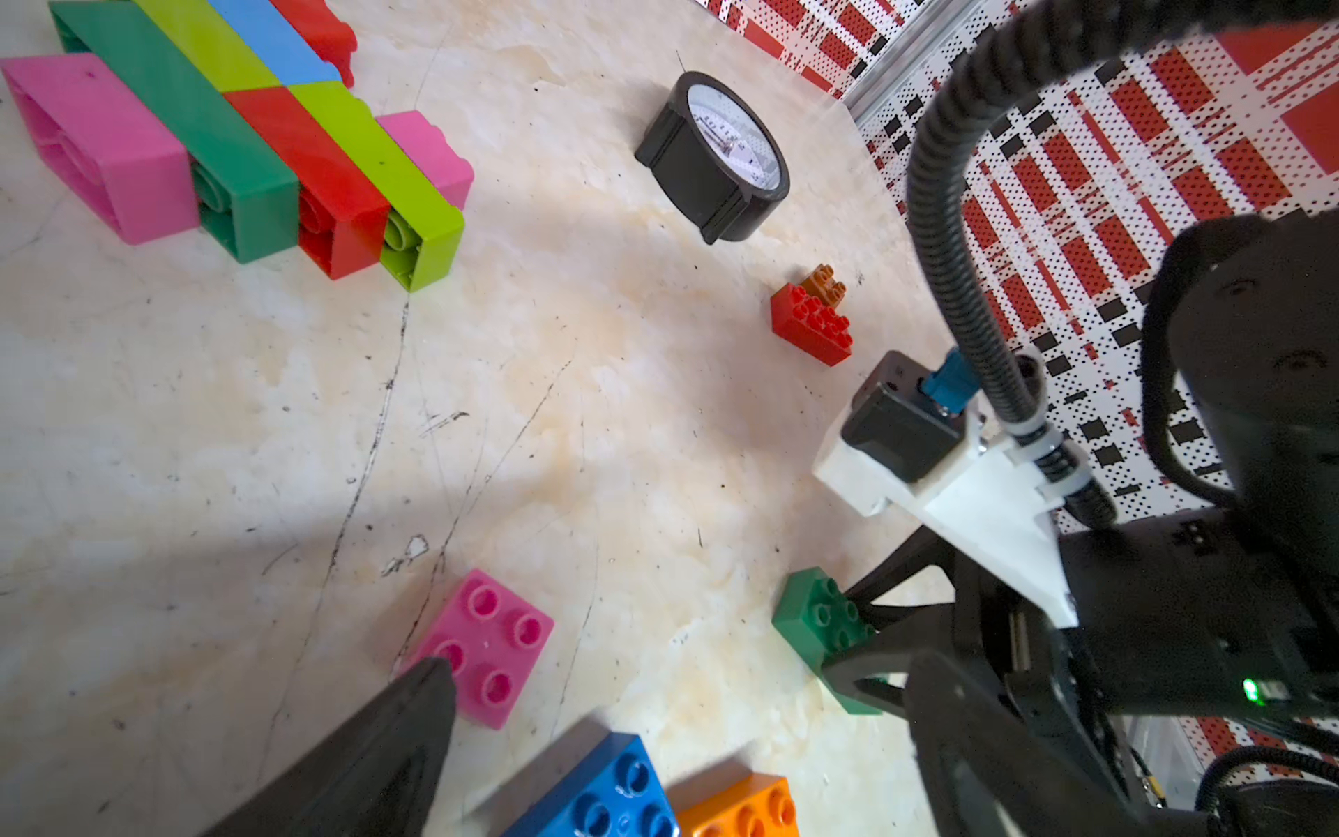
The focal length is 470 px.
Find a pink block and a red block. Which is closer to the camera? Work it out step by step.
Pink block: at (490, 635), depth ≈ 14.3 cm
Red block: at (806, 323), depth ≈ 33.4 cm
Compare the depths: 14.3 < 33.4
Closer: pink block
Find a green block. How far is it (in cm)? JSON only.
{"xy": [244, 178], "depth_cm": 13.9}
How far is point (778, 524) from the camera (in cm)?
26.4
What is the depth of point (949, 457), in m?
0.154
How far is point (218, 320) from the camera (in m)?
0.149
